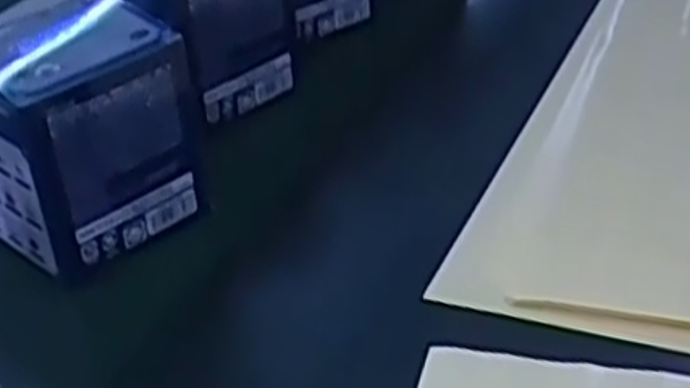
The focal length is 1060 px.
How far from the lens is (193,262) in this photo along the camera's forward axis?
1.624 feet

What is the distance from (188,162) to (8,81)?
0.090 metres

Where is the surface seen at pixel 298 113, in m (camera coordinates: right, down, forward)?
(-0.027, -0.046, 0.611)

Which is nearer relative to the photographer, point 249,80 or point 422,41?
point 249,80

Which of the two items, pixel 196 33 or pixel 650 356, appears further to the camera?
pixel 196 33

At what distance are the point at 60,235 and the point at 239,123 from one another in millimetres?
154

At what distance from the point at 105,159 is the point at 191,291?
8.0cm

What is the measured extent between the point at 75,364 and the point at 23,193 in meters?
0.077

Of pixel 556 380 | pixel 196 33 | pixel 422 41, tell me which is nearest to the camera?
pixel 556 380

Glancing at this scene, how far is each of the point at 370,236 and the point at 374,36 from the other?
15.1 centimetres

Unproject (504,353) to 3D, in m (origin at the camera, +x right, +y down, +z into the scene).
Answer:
(0.059, 0.059, 0.390)

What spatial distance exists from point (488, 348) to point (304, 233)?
0.207 m

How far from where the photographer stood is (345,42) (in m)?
0.677

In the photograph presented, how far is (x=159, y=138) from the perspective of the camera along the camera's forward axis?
460 mm

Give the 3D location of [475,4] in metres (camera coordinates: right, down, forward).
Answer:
(0.097, -0.141, 0.785)

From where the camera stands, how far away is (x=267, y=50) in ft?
1.895

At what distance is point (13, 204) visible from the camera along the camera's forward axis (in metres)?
0.456

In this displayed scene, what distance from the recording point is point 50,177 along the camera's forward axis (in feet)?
1.419

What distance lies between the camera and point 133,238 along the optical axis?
0.470 meters

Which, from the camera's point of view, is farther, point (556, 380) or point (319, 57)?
point (319, 57)

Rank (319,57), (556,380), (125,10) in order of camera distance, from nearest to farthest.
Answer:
(556,380) < (125,10) < (319,57)

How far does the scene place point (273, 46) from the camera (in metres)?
0.578

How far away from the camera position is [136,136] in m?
0.452
